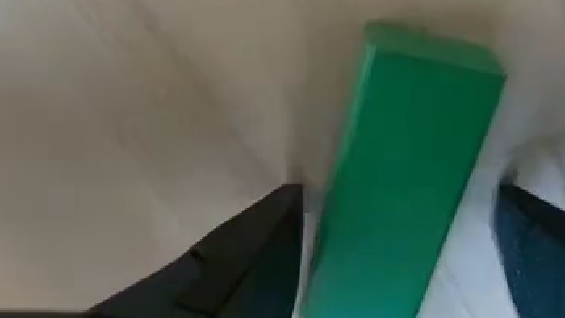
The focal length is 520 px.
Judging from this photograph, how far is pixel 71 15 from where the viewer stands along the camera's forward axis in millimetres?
101

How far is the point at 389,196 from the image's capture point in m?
0.092

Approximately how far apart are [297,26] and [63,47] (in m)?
0.045

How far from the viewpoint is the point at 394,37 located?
3.35 inches

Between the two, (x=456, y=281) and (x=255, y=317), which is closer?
(x=255, y=317)

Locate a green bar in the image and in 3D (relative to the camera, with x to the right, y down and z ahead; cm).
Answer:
(397, 197), at (2.1, 0.7, 9.1)

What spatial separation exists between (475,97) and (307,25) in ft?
0.108

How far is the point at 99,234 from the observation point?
0.126 metres

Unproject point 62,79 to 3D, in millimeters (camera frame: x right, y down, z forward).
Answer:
(-42, -16, 108)

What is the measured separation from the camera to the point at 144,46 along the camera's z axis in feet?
0.332

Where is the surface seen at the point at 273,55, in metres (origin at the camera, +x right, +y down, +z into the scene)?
(-0.001, -0.019, 0.098)

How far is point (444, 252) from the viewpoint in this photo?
113 mm

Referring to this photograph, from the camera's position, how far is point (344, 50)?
0.095 metres

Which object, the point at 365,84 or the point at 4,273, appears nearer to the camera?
the point at 365,84

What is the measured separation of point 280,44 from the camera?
9.6cm

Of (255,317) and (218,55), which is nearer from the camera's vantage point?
(255,317)

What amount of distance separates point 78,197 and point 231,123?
0.040 metres
